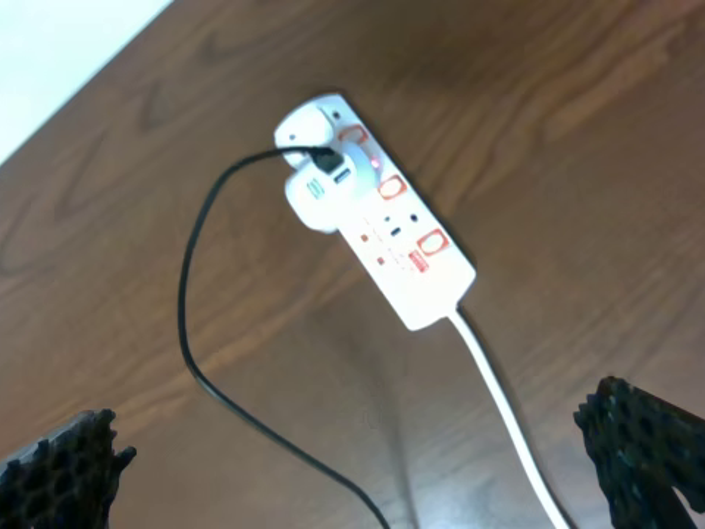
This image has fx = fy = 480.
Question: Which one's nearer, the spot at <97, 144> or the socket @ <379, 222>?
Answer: socket @ <379, 222>

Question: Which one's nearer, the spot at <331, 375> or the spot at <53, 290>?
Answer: spot at <331, 375>

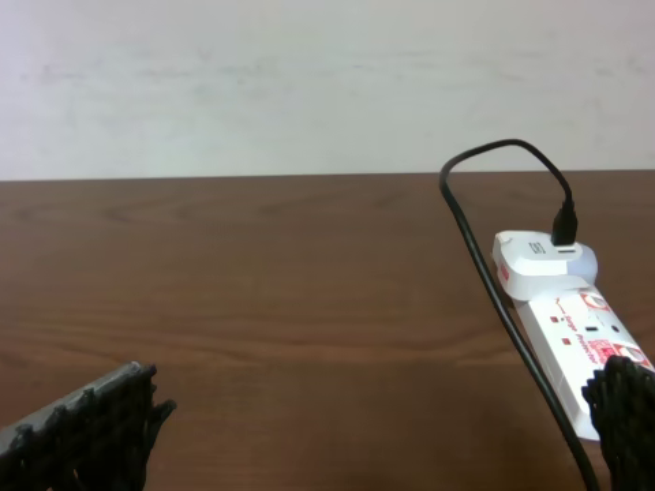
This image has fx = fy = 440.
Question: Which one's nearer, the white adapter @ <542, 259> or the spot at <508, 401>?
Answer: spot at <508, 401>

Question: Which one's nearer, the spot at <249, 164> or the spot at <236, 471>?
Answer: spot at <236, 471>

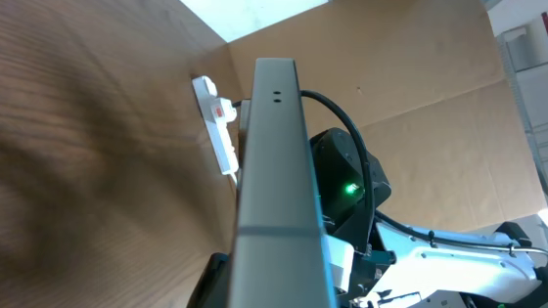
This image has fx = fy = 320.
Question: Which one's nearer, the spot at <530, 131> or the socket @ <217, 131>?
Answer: socket @ <217, 131>

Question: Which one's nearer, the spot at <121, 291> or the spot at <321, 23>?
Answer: spot at <121, 291>

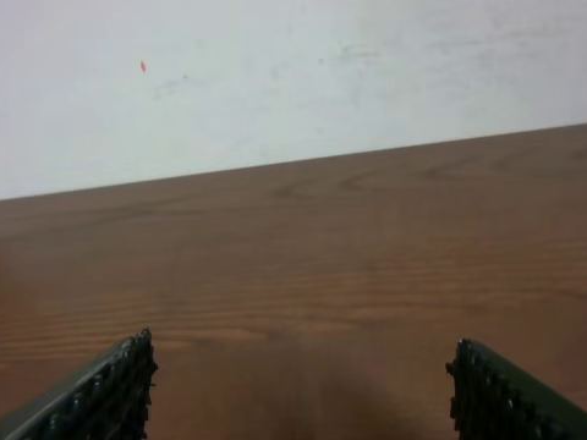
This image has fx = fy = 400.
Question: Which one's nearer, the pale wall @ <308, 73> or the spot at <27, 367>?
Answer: spot at <27, 367>

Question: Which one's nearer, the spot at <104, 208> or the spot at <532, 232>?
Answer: spot at <532, 232>

